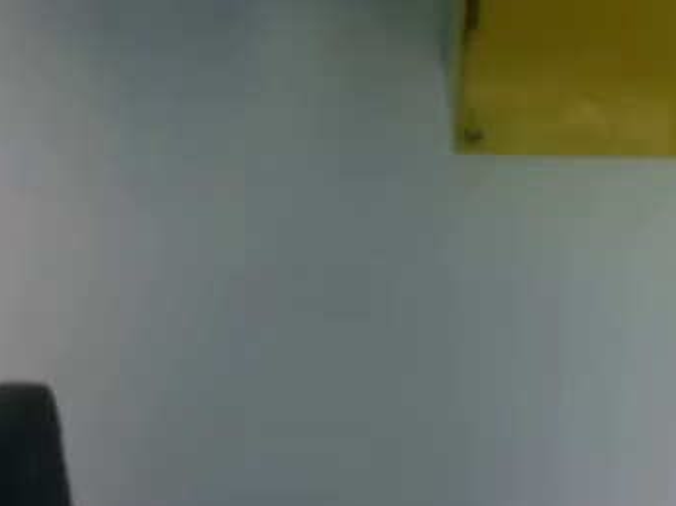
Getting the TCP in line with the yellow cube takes 0.9 cm right and 2.8 cm up.
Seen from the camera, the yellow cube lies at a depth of 16.4 cm.
